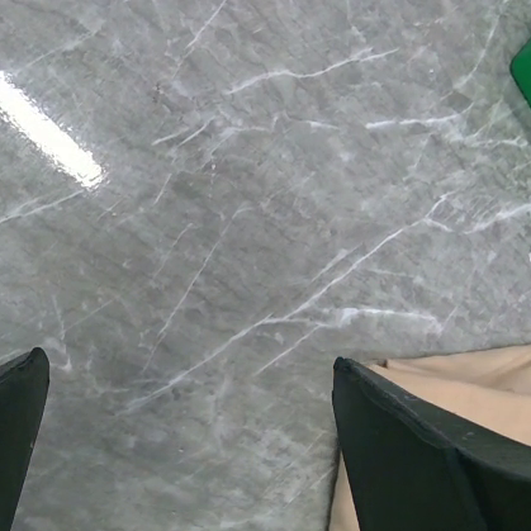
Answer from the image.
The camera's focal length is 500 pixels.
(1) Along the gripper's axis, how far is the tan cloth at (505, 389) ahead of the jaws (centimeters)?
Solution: 13.5 cm along the approach axis.
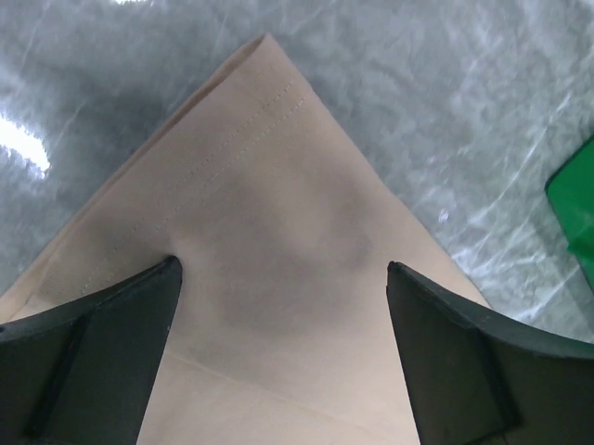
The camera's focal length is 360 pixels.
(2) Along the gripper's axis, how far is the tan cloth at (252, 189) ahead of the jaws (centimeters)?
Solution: 2.6 cm along the approach axis.
